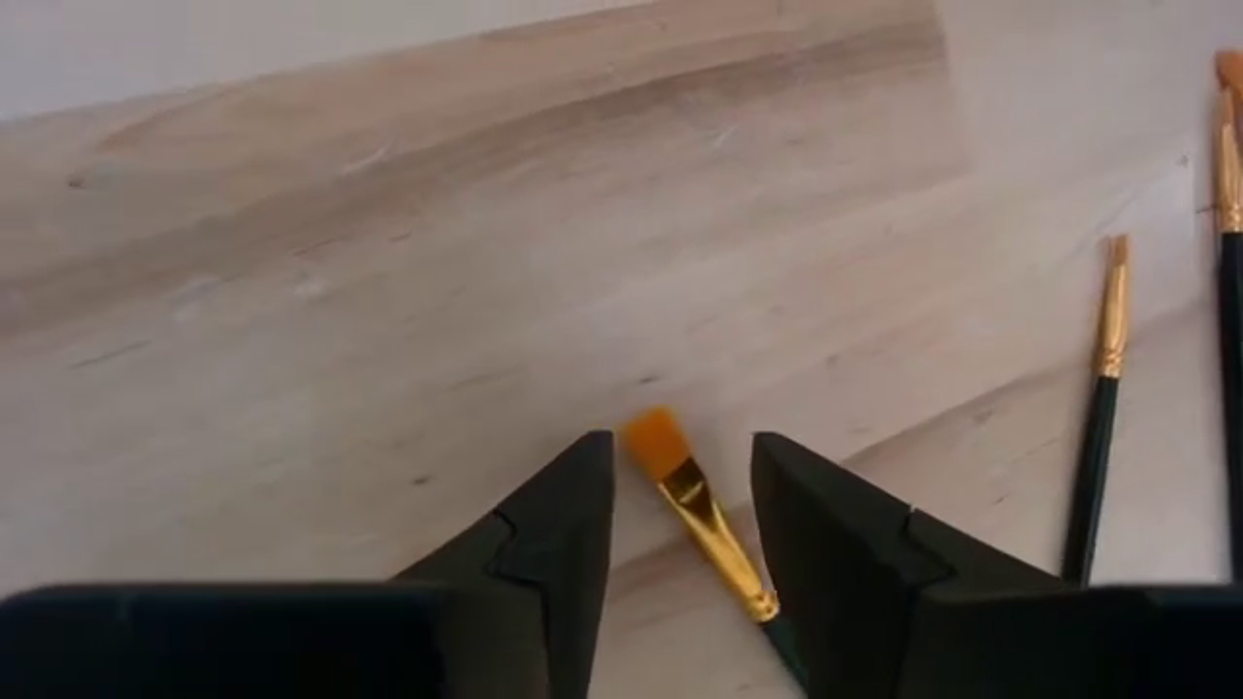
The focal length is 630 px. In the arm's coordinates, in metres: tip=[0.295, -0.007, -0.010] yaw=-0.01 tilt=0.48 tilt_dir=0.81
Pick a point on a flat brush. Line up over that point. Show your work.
Flat brush: at (698, 509)
Where the gripper would land: (684, 464)
Gap right in the image ≈ 0.002 m
Gap up in the image ≈ -0.008 m
Image right, in the arm's axes = (cos(yaw), sin(yaw)) = (cos(-0.01), sin(-0.01)) = (1.000, -0.010)
Image up, in the arm's axes = (-sin(yaw), cos(yaw)) = (0.010, 1.000)
Move = gap right * image right + gap up * image up = 0.002 * (1.000, -0.010) + (-0.008) * (0.010, 1.000) = (0.002, -0.008) m
Goal = tip + move = (0.295, -0.007) + (0.002, -0.008) = (0.297, -0.015) m
Length of the move = sqrt(0.002^2 + (-0.008)^2) = 0.008 m
Lined up to begin with (within 0.02 m)? 0.008 < 0.02, so yes
